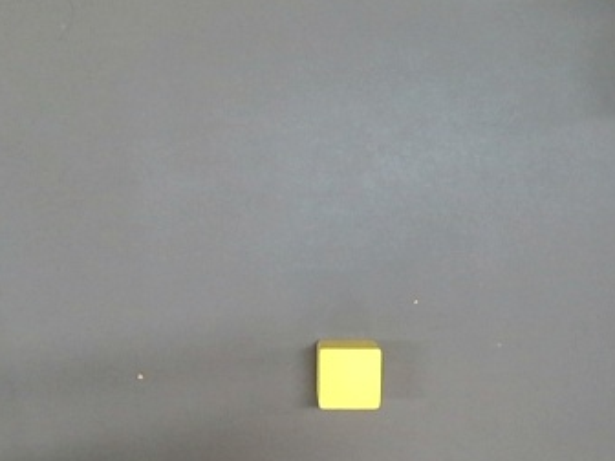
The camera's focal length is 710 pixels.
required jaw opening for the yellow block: 0.05 m.
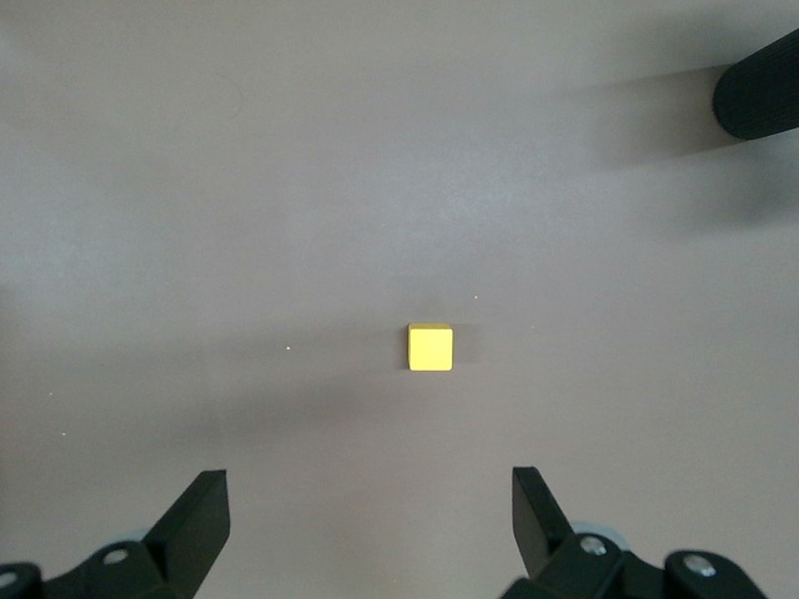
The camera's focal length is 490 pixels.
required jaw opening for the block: 0.05 m.
